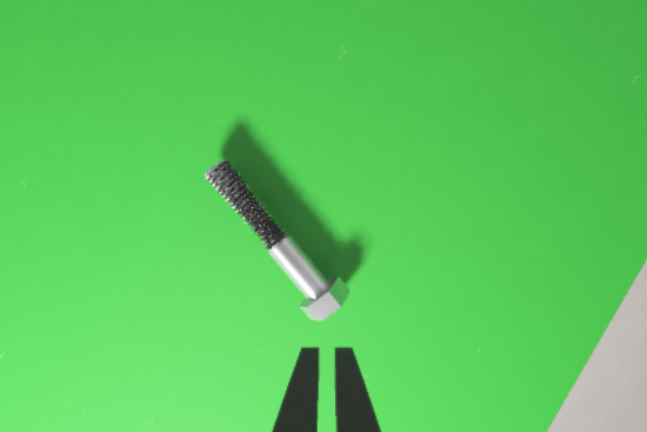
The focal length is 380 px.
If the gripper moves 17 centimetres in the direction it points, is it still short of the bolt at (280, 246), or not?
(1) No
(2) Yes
(1) No
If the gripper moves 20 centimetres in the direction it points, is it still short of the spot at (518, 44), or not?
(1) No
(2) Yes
(1) No
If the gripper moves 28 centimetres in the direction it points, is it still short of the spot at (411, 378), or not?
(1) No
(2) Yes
(1) No
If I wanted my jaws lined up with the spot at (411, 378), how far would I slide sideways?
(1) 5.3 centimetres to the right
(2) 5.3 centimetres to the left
(1) 5.3 centimetres to the right
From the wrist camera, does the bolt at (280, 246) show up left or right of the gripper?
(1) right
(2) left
(2) left
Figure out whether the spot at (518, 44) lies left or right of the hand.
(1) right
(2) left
(1) right
